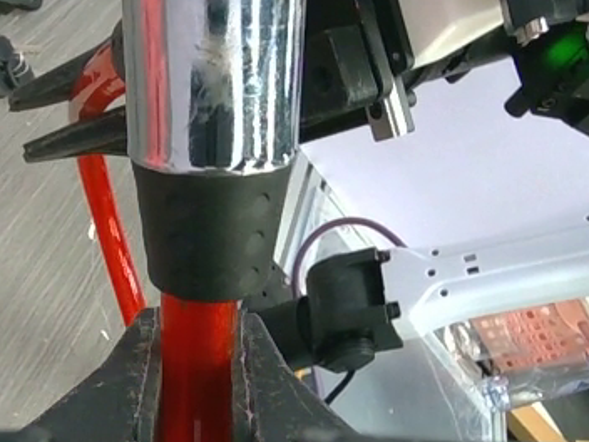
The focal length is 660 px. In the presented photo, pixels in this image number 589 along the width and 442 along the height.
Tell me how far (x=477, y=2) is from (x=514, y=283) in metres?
0.35

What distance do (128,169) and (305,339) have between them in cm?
21.1

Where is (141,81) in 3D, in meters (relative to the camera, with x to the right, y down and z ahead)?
(-0.021, -0.019, 0.088)

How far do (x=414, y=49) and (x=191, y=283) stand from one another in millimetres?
127

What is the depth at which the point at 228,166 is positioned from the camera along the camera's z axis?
0.09m

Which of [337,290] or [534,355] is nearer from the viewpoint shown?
[337,290]

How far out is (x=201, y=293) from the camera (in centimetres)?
10.0

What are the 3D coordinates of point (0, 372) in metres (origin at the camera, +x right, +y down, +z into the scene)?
(-0.184, 0.095, 0.388)

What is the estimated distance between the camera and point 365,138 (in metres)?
0.83

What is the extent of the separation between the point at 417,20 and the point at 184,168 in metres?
0.13

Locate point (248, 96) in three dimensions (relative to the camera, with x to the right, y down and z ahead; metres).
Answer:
(-0.006, -0.016, 0.087)

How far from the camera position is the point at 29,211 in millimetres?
456

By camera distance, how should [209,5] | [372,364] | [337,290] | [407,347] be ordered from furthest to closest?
[407,347] > [372,364] > [337,290] > [209,5]

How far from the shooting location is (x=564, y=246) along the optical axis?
1.616 feet

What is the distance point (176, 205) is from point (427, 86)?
708 millimetres

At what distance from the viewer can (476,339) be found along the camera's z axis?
3.541 feet

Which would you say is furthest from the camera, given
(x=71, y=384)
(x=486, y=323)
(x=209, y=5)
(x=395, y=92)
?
(x=486, y=323)

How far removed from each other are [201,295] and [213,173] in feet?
0.07

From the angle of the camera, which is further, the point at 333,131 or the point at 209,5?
the point at 333,131

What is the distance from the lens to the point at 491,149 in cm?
79.8

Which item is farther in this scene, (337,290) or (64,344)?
(337,290)

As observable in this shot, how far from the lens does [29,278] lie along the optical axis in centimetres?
43.3

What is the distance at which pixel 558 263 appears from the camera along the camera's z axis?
49.0cm
